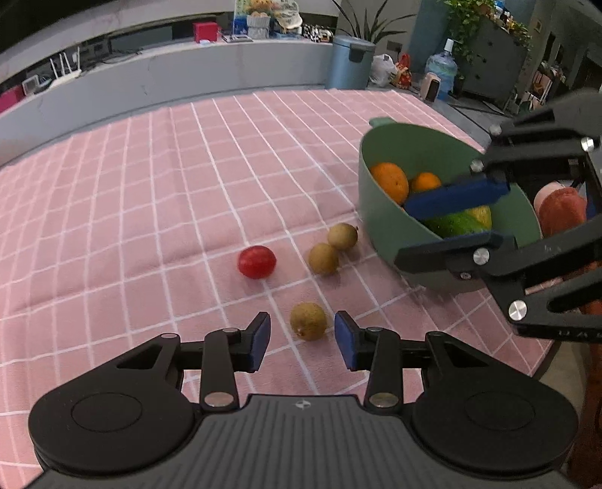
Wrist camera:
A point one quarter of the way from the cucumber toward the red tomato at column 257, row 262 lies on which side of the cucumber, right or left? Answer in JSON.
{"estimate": "left"}
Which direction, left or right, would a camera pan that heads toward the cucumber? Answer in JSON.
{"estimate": "right"}
